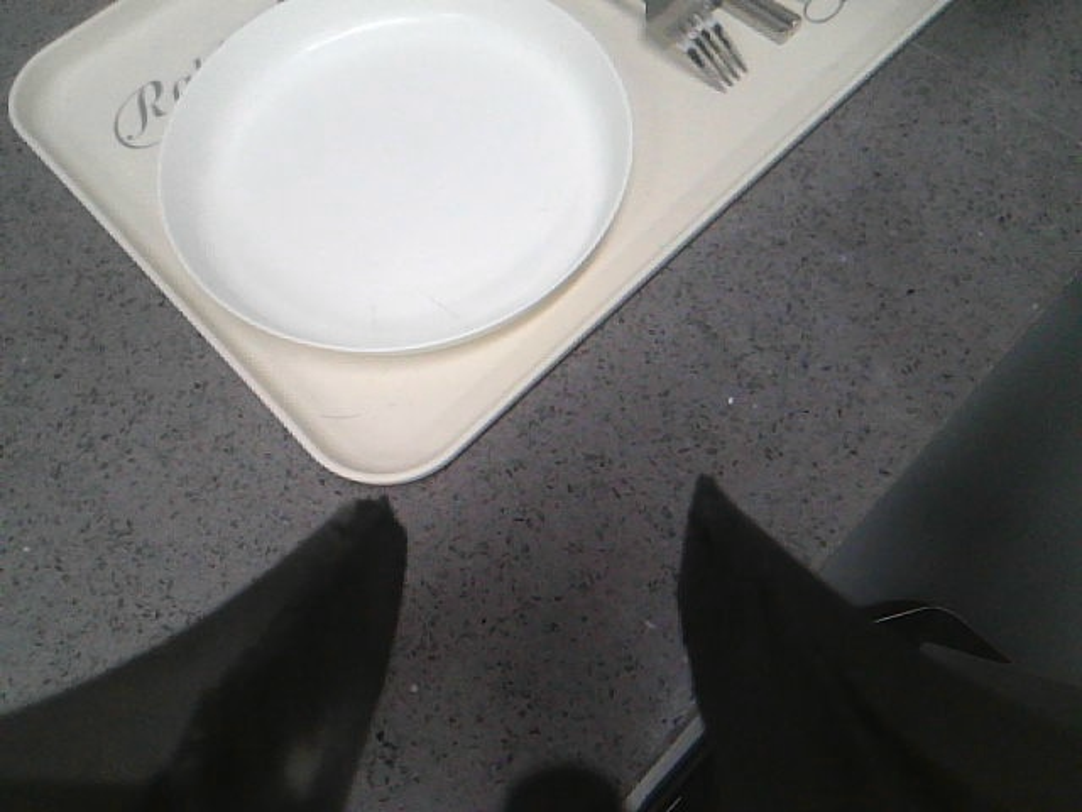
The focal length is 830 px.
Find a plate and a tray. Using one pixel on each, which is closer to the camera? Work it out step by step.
Plate: pixel (389, 173), depth ~ 33.9 cm
Tray: pixel (384, 418), depth ~ 29.6 cm
Compare the depths: 29.6 < 33.9
Closer to the camera: tray
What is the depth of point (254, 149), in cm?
34.7
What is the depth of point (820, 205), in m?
0.326
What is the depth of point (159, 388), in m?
0.307
